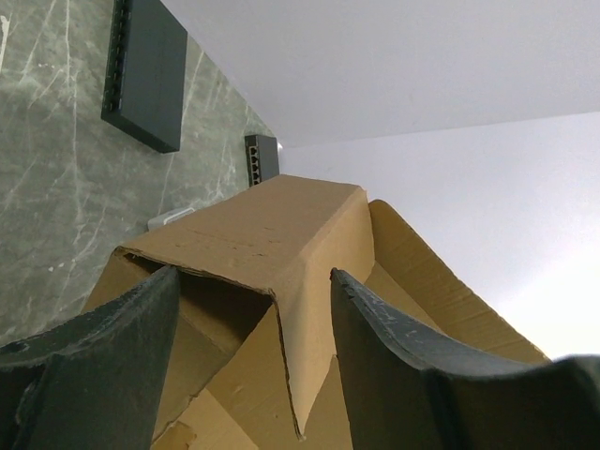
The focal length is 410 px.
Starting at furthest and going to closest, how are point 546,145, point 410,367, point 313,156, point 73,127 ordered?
point 313,156
point 546,145
point 73,127
point 410,367

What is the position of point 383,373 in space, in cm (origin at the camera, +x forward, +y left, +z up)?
(8.1, -1.6, -2.9)

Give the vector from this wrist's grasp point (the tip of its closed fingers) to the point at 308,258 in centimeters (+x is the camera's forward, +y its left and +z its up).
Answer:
(2.1, -2.0, 0.5)

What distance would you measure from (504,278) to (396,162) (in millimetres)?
304

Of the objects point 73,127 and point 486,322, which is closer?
point 486,322

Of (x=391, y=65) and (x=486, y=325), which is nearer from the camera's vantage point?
(x=486, y=325)

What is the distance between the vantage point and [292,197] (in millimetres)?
247

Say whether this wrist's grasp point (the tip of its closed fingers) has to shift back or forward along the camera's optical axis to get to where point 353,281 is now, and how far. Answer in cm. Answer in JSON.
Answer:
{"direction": "back", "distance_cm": 2.1}

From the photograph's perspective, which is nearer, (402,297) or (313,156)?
(402,297)

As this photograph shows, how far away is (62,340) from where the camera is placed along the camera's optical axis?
7.7 cm

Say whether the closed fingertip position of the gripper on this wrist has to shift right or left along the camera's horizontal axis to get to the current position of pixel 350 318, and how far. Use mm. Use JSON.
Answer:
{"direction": "right", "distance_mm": 30}

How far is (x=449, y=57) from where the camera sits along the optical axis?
626 mm

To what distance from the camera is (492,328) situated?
0.883 ft

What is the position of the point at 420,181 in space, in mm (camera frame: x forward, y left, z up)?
(842, -243, 89)

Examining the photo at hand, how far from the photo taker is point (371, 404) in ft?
0.29

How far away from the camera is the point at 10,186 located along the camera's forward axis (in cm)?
28.7

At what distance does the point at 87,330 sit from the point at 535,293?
2.667 ft

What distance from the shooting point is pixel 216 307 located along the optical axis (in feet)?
0.52

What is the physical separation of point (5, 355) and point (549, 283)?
0.84 meters

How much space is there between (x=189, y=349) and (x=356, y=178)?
0.76m

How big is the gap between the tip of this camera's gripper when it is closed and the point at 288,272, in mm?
13

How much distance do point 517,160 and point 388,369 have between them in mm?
834

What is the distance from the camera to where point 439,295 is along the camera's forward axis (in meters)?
0.28

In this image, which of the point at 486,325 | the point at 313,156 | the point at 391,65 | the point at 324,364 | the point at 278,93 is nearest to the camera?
the point at 324,364

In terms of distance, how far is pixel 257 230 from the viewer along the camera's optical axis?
18.9 cm

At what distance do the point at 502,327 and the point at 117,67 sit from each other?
0.40 meters

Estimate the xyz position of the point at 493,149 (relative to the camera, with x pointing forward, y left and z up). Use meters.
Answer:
(0.812, -0.374, 0.147)
